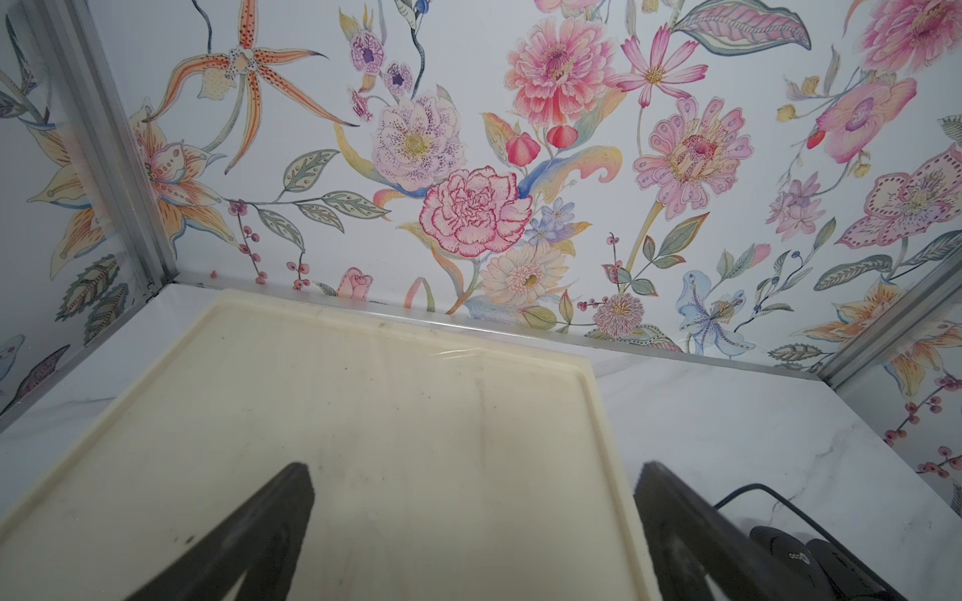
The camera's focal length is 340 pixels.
[request] Relative to the TCP, is the black mouse near (783, 545) off to the right?
[reply] yes
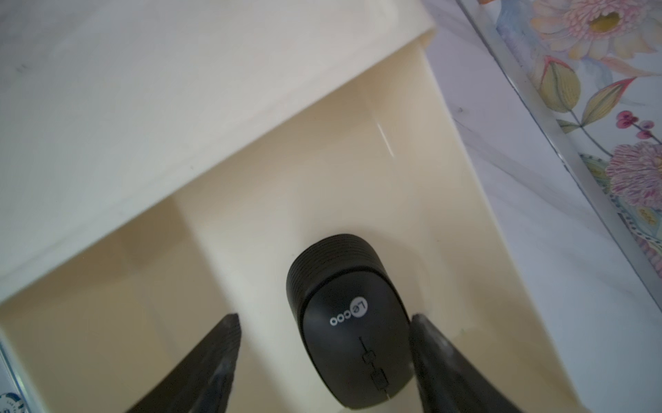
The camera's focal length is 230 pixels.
[request] Relative to the TCP, is the black mouse off to the right?
[reply] yes
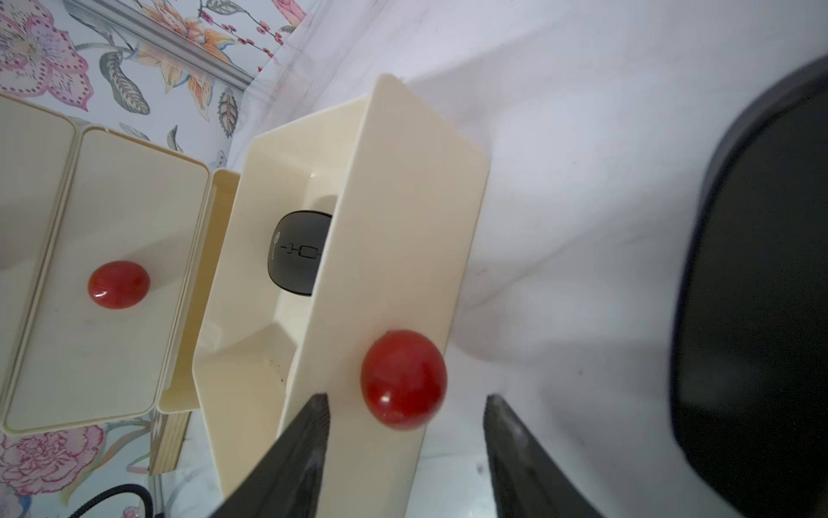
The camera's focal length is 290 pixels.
[request] Relative to the TCP, is the black mouse off to the right?
[reply] no
